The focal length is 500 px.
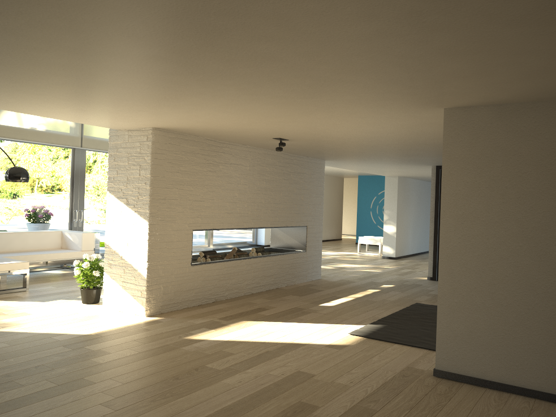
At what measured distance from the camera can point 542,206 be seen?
129 inches

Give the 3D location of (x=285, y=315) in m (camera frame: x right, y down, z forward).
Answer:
(0.09, 1.16, 5.49)

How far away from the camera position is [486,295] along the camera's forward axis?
3.46 m

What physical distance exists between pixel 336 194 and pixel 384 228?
18.2ft

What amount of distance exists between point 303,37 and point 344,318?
3824 mm

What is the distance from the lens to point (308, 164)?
25.6 ft

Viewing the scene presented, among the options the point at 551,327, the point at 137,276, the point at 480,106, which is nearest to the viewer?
the point at 551,327

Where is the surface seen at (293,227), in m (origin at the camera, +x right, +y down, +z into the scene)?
(0.24, 0.28, 7.54)

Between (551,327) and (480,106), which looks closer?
(551,327)

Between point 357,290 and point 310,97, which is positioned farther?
point 357,290

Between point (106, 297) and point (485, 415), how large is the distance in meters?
4.02

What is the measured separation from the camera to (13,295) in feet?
19.8

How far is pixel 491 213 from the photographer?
3.45m

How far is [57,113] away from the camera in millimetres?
4502

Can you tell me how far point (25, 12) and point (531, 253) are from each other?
125 inches

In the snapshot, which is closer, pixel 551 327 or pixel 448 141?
pixel 551 327

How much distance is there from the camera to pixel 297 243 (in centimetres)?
795

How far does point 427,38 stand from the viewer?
7.06 ft

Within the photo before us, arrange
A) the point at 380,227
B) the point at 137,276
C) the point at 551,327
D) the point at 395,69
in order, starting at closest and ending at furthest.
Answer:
the point at 395,69 < the point at 551,327 < the point at 137,276 < the point at 380,227

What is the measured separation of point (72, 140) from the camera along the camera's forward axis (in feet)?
29.1

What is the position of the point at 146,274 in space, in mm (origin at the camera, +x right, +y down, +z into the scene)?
(-1355, 680, 5178)

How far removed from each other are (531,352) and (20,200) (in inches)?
304

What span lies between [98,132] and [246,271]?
458 centimetres
